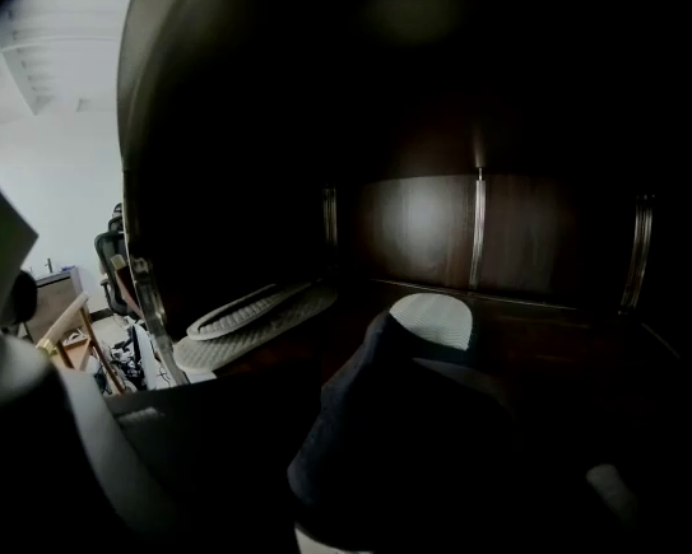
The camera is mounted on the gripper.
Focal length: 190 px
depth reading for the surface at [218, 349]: 189 millimeters.
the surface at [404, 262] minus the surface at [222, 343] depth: 216 millimeters.
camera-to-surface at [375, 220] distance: 431 millimeters.
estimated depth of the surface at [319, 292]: 340 millimeters.
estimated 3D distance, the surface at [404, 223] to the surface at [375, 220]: 73 millimeters.
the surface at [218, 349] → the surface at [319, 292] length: 187 millimeters.
